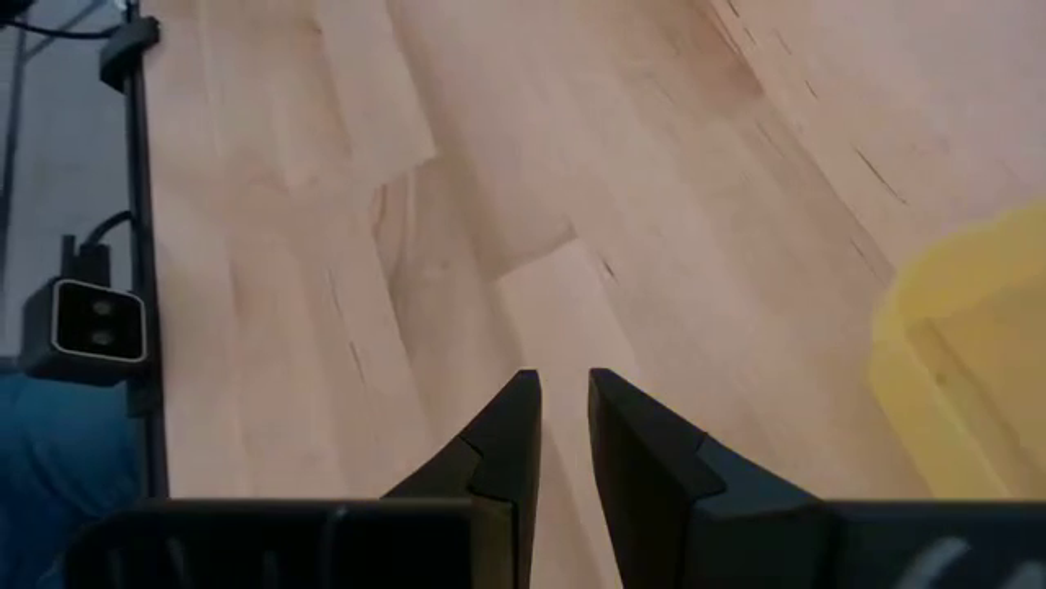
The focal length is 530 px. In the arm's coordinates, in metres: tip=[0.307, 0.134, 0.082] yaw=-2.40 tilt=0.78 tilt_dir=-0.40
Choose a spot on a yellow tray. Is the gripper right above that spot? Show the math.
Yellow tray: pixel (956, 370)
Going straight down, the gripper lands at: (646, 427)
Error right in the picture ≈ 0.098 m
Error up in the picture ≈ 0.013 m
Picture right, in the arm's axes = (cos(yaw), sin(yaw)) = (cos(-2.40), sin(-2.40)) = (-0.737, -0.675)
Picture up, in the arm's axes = (-sin(yaw), cos(yaw)) = (0.675, -0.737)
Move = error right × picture right + error up × picture up = 0.098 × (-0.737, -0.675) + 0.013 × (0.675, -0.737) = (-0.063, -0.076) m
Target = tip + move = (0.307, 0.134) + (-0.063, -0.076) = (0.244, 0.058) m
Distance to move = √((-0.063)² + (-0.076)²) = 0.099 m
Lined up (within 0.02 m)? 0.099 ≥ 0.02, so no
